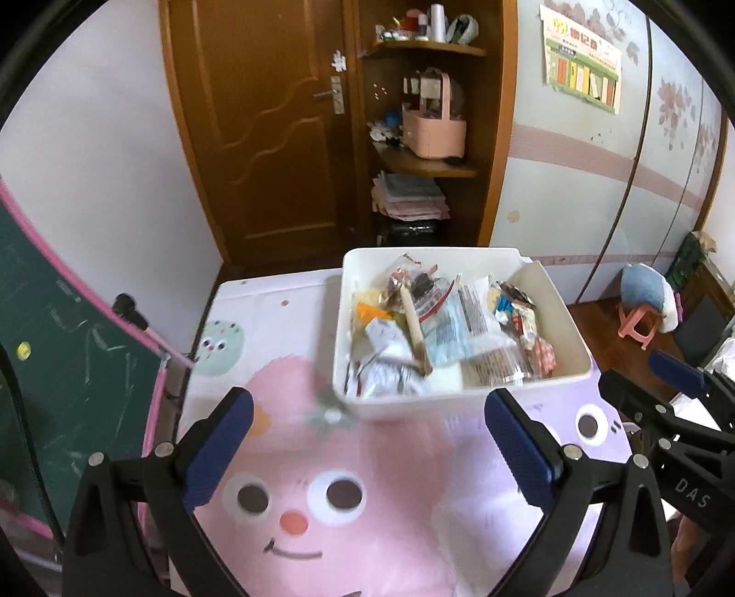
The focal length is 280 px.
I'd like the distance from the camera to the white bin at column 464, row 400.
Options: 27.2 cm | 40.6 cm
27.2 cm
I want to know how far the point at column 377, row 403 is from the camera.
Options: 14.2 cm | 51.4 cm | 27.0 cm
27.0 cm
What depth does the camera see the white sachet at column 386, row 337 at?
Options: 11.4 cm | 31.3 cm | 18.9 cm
31.3 cm
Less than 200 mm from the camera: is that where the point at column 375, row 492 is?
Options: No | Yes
No
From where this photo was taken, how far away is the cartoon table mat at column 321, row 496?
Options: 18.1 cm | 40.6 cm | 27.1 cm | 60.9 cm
27.1 cm
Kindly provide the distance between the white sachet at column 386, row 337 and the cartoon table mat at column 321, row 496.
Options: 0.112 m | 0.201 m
0.201 m
